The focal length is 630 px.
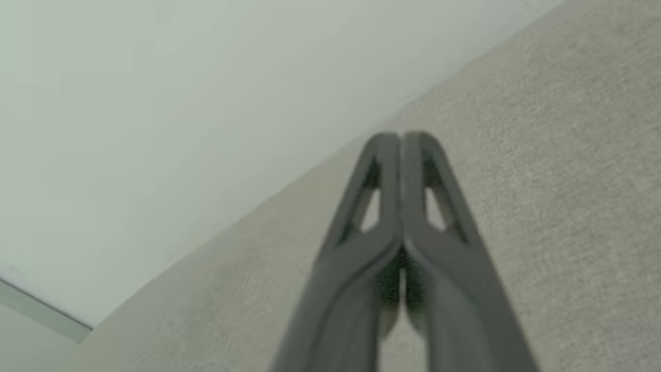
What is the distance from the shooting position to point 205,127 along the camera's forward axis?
780 millimetres

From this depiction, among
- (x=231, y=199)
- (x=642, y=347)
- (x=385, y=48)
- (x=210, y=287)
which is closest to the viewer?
(x=642, y=347)

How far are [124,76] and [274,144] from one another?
19.4 centimetres

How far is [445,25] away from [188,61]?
0.298 meters

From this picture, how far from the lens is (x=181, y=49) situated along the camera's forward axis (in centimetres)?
70.9

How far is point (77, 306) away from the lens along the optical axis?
43.42 inches

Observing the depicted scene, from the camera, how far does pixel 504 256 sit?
0.285 meters

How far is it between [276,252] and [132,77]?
1.203 ft

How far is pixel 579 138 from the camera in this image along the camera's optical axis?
295mm

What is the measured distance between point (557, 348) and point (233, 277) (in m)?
0.333

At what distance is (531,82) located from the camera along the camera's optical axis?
0.365 meters

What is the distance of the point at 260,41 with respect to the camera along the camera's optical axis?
0.681 metres

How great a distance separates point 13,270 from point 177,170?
41.1cm

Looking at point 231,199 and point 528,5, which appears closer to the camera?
point 528,5

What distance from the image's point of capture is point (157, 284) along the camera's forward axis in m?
0.682

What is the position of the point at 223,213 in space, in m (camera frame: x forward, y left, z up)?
(0.880, 0.146, -0.034)

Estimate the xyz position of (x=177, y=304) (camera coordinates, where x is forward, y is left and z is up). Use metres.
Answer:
(0.587, 0.136, -0.104)

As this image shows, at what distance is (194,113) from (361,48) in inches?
9.17

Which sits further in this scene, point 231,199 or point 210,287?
point 231,199

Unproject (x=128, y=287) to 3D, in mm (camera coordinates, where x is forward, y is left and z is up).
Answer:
(1039, 319, -158)

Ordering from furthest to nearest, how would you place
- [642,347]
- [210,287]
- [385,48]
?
[385,48] → [210,287] → [642,347]

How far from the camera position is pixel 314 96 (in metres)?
0.721
